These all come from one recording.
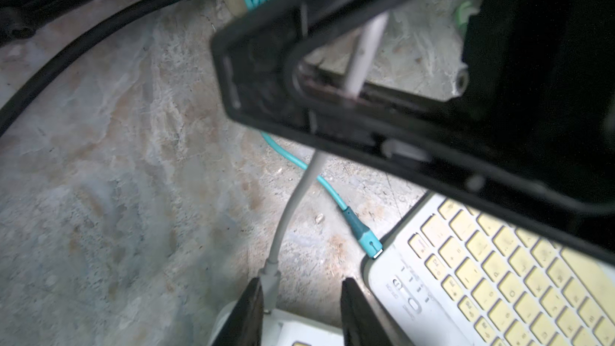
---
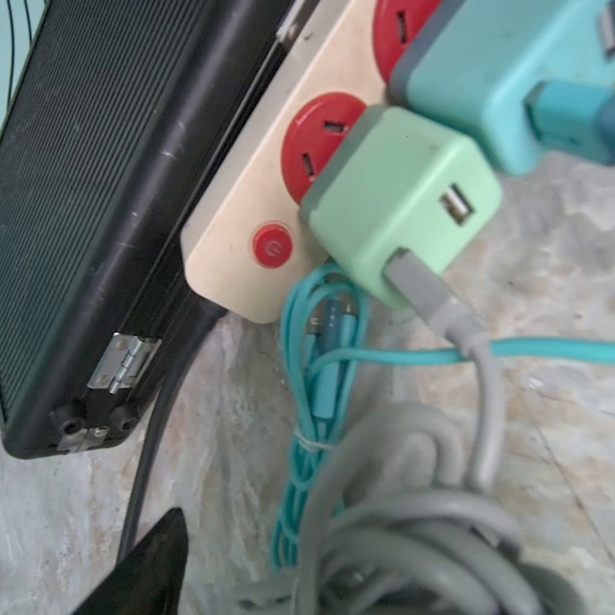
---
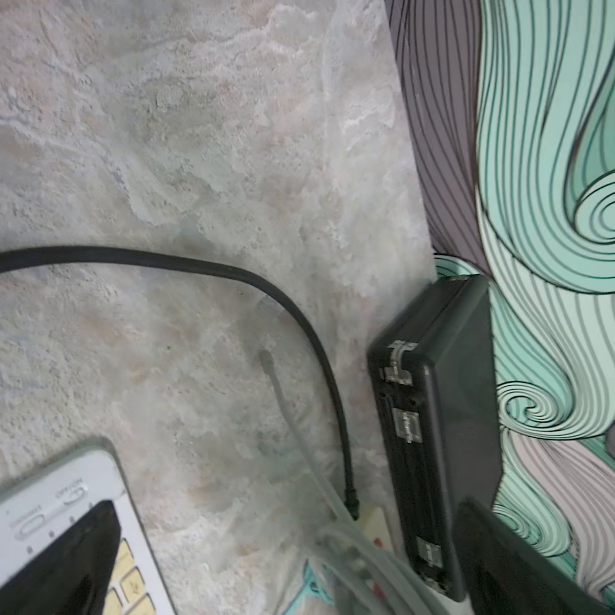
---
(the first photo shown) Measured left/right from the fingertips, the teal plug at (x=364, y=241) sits 0.039 metres right.
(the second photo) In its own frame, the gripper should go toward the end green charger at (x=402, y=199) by 0.022 metres right and 0.074 metres up.
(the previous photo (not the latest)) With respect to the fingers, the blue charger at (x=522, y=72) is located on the right.
